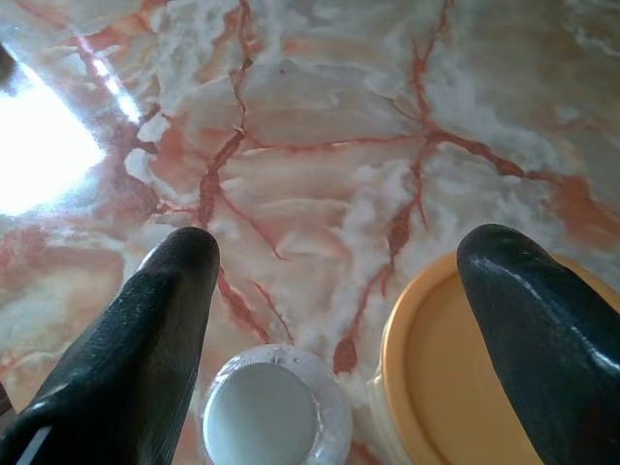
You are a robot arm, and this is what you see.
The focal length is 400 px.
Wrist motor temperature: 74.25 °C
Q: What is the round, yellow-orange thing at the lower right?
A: It looks like the lid of a jar or container.
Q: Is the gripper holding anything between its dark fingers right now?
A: No, nothing is gripped.
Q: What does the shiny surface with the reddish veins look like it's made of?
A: It looks like polished marble, or something printed to imitate it.
Q: For this image, determine the depth of the white cap at (266, 417). (in mm) Answer in JSON.
A: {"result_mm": 102}
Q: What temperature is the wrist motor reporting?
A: 74.25 °C
